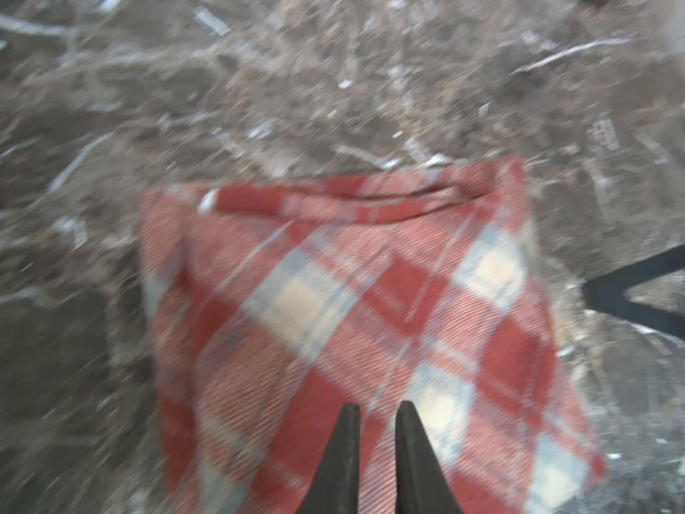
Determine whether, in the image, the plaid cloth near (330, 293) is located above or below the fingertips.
Above
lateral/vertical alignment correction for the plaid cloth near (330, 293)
Left 0.023 meters, up 0.003 meters
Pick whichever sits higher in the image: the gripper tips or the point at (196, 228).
The point at (196, 228)
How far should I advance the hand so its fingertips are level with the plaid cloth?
0.068 meters
